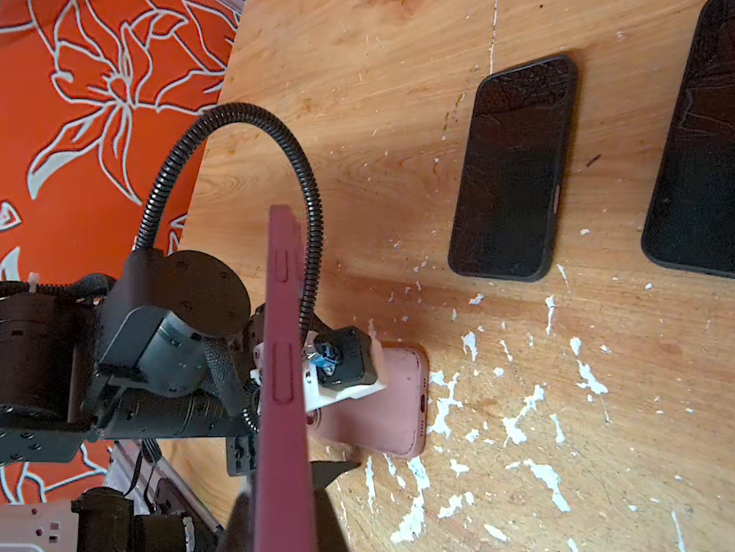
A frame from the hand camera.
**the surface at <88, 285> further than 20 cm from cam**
Yes

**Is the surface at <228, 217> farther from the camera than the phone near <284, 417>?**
Yes

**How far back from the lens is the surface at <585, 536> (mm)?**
Approx. 298 mm

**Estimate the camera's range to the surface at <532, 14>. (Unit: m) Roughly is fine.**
Approx. 0.40 m

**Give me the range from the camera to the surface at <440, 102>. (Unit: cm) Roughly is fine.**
Approx. 44 cm

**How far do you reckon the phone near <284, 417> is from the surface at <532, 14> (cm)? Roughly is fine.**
Approx. 40 cm

